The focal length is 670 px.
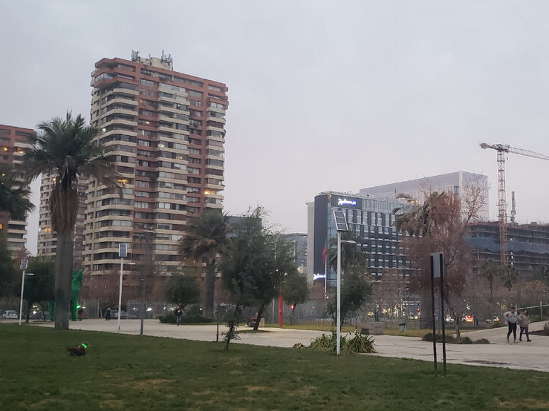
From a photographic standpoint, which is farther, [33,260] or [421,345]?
[33,260]

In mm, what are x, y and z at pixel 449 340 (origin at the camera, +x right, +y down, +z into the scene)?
(7705, 5975, 28800)

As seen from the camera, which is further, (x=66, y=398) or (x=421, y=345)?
(x=421, y=345)

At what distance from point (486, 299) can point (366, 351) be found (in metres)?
25.6

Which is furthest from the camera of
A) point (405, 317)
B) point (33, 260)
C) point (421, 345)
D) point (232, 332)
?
point (33, 260)

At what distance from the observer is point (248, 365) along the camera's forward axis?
50.5 ft

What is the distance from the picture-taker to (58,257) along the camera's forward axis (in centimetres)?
3517

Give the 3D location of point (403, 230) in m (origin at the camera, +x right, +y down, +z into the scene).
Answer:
(9.28, 1.80, 47.59)

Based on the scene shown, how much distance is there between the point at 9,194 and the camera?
144 feet

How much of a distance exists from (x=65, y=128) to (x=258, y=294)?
14.5 m

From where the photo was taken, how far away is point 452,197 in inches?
1614

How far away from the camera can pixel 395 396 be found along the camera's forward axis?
1065cm

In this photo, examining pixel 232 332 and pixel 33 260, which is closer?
pixel 232 332

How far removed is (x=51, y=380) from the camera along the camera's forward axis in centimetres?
1228

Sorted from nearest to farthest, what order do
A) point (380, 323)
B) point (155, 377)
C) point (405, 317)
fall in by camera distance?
point (155, 377)
point (380, 323)
point (405, 317)

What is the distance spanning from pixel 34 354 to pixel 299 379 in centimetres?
826

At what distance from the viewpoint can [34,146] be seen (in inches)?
1421

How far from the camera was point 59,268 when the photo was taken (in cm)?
3487

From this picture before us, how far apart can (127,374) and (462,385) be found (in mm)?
6497

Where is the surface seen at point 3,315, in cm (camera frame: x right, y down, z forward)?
(-2961, 1214, 7678)

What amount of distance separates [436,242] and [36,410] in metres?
32.9

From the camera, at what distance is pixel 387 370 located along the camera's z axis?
14630mm

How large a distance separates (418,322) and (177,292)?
25.3 meters
